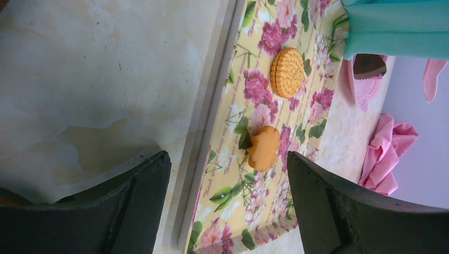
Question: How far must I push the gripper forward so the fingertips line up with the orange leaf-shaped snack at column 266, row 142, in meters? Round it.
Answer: 0.04 m

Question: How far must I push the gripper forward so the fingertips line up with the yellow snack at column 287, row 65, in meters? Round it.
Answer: 0.10 m

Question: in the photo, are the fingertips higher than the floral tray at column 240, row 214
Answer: yes

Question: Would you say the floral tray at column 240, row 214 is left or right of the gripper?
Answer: right

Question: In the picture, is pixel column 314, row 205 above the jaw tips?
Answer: no

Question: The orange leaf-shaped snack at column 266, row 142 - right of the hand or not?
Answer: yes

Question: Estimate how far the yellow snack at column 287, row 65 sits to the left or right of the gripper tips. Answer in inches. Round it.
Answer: right by 2 in

